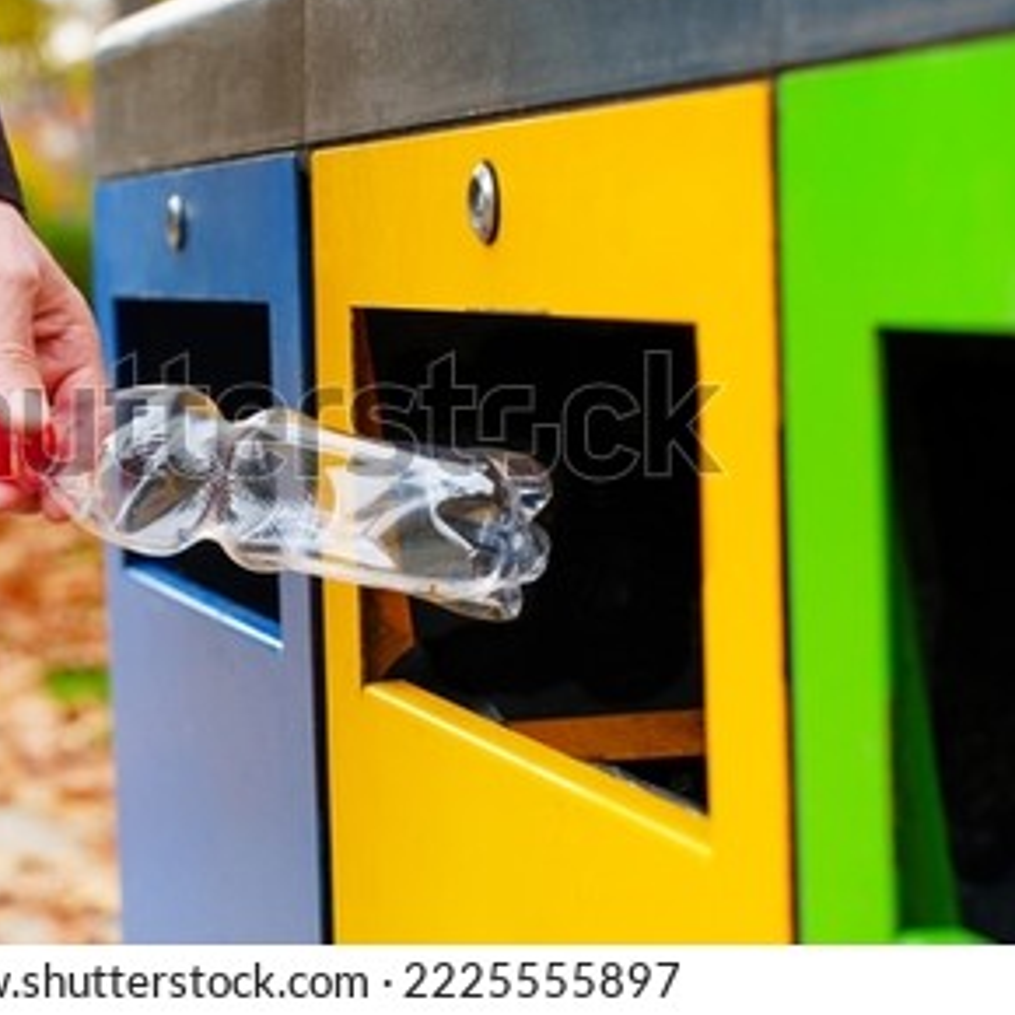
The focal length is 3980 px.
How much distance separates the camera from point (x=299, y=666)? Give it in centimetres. 194.9 cm
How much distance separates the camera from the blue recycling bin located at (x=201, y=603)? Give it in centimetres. 213.2 cm
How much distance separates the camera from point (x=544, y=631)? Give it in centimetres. 193.8 cm
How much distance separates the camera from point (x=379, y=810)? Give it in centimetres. 186.0 cm
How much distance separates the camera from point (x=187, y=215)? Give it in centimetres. 212.7 cm
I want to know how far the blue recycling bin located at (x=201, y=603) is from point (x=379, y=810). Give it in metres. 0.300 m
